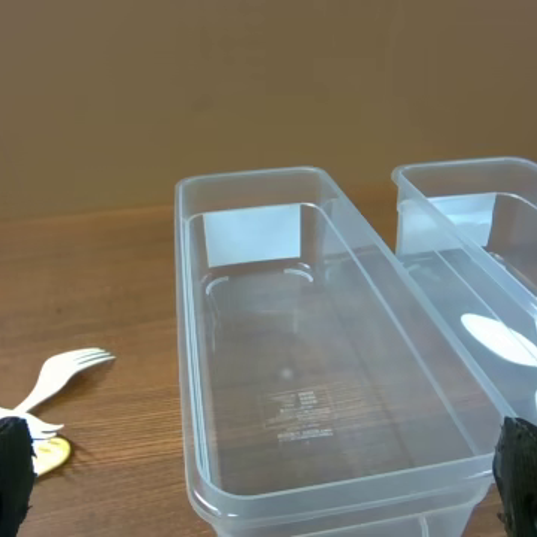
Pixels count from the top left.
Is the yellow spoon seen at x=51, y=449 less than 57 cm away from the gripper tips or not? Yes.
